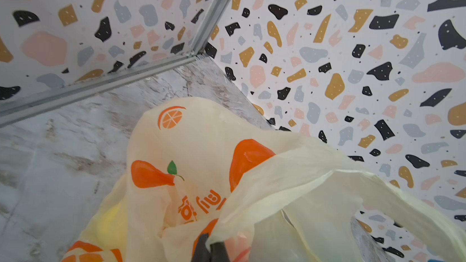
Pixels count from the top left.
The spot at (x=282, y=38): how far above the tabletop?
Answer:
~166 mm
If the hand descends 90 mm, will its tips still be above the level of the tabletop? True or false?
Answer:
True
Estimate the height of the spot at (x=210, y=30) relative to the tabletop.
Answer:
~51 mm
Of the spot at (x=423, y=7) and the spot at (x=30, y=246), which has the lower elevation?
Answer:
The spot at (x=30, y=246)
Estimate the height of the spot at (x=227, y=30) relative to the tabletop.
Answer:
~81 mm
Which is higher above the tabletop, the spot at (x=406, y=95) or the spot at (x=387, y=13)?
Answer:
The spot at (x=387, y=13)
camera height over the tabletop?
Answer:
~286 mm
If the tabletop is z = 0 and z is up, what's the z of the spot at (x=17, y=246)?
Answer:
~0 mm
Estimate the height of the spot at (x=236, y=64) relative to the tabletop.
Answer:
~31 mm
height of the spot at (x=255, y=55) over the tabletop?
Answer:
~89 mm
